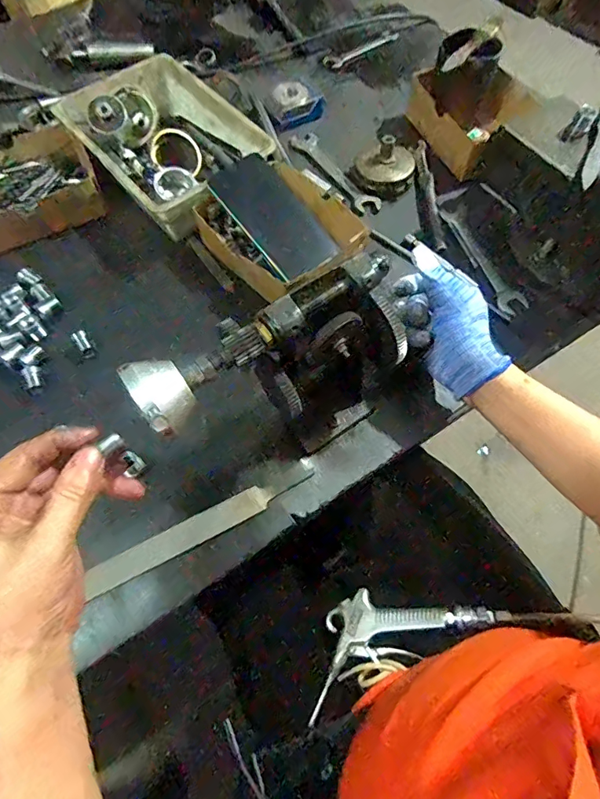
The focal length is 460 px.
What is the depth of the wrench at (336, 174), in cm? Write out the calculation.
Opposite edges: (295, 135), (376, 214)
Actual size across the view ≈ 15.2 cm
Size in pixels = √((376 - 295)² + (214 - 135)²) = 113 px
Distance from the camera = focal length × actual size / size in pixels = 460 × 15.2 / 113 = 61.9 cm
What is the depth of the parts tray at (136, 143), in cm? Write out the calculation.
Opposite edges: (62, 96), (193, 232)
Actual size across the view ≈ 23.7 cm
Size in pixels = √((193 - 62)² + (232 - 96)²) = 189 px
Distance from the camera = focal length × actual size / size in pixels = 460 × 23.7 / 189 = 57.7 cm
